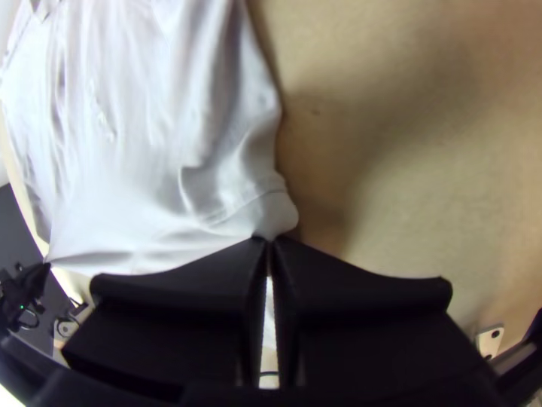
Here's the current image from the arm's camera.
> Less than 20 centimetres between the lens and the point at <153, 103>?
Yes
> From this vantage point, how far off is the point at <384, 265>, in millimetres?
133 millimetres
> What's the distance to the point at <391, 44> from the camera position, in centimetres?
8.4 centimetres
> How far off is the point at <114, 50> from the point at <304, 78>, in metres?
0.133 metres
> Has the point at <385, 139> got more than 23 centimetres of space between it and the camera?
No
